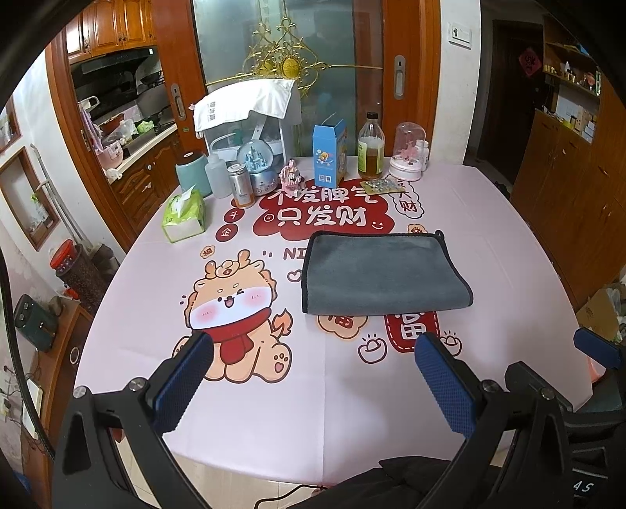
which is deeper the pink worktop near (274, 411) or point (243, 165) That's point (243, 165).
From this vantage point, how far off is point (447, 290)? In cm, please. Roughly 36.5cm.
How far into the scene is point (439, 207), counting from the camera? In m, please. Its depth is about 0.562m.
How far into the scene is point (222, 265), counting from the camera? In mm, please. Approximately 478mm.
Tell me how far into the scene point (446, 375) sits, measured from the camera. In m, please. That's 0.078m.
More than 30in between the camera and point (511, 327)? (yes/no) No.
